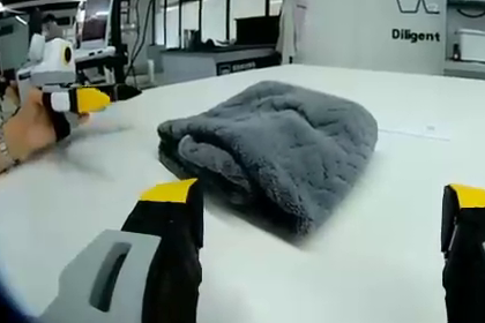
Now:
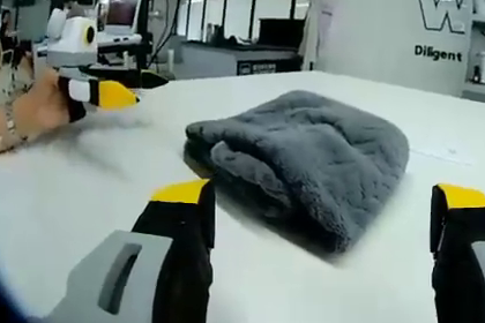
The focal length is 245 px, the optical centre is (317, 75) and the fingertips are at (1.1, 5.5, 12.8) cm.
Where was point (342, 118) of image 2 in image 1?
[305, 102]
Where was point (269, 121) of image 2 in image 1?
[236, 113]
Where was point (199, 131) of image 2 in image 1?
[169, 130]
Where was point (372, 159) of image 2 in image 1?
[336, 140]
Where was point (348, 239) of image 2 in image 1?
[309, 220]
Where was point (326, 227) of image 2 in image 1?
[284, 209]
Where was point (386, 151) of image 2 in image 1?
[351, 131]
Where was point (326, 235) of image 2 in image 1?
[287, 217]
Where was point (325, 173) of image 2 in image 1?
[285, 156]
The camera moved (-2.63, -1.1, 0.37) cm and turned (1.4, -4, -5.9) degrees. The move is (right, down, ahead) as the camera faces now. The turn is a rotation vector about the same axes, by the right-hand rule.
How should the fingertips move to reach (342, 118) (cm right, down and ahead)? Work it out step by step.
Same point in image 1: (305, 102)
Lens distortion: small
With the camera's turn undone = (305, 102) rotated by (-1.4, 4, 5.9) degrees = (319, 108)
Disparity in x = 319 − 342 = -23 px
Pixels from centre = 319 − 317 = 2 px
Depth = (focal length × move right − pixels from centre × move ahead) / disparity = (245 × (-2.63) − 2 × 0.37) / (-23) = (-644.35 − 0.74) / (-23) = -645.09 / (-23) = 28.0 cm
Right of the camera = (x − centre x) × depth / focal length = (342 − 317) × 28.0 / 245 = 2.9 cm
Down from the camera = (y − centre y) × depth / focal length = (118 − 75) × 28.0 / 245 = 4.9 cm
Offset = (right, down, depth) − fingertips = (2.9, 4.9, 28.0) − (1.1, 5.5, 12.8) = (1.8, -0.6, 15.2) cm
Would the fingertips close on that exact spot? no
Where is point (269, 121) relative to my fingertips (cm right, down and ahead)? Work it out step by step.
Same point in image 1: (236, 113)
Lens distortion: too large to triangulate
Depth by eye ≈ 29.4 cm
Right of the camera ≈ -5.8 cm
Down from the camera ≈ 5.7 cm
Offset = (right, down, depth) − fingertips = (-5.8, 5.7, 29.4) − (1.1, 5.5, 12.8) = (-6.9, 0.2, 16.6) cm
Would the fingertips close on that exact spot? no
